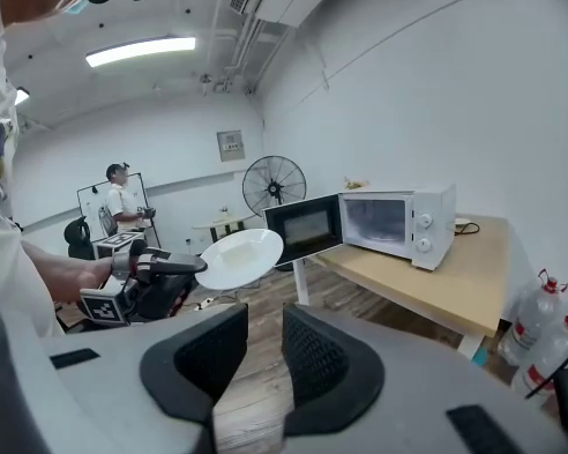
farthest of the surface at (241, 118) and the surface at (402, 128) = surface at (241, 118)
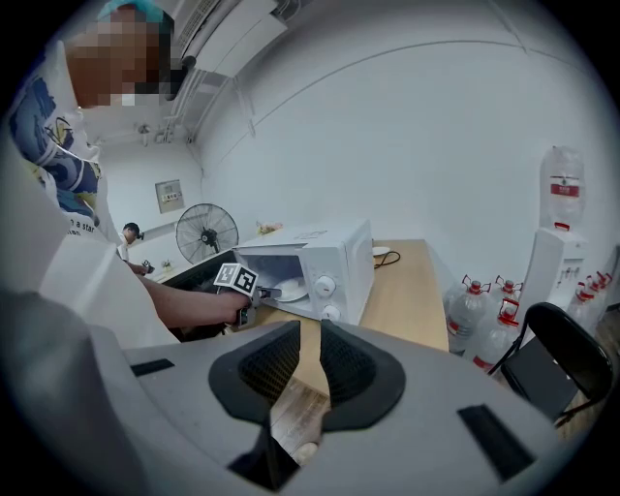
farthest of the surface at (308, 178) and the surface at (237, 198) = surface at (237, 198)
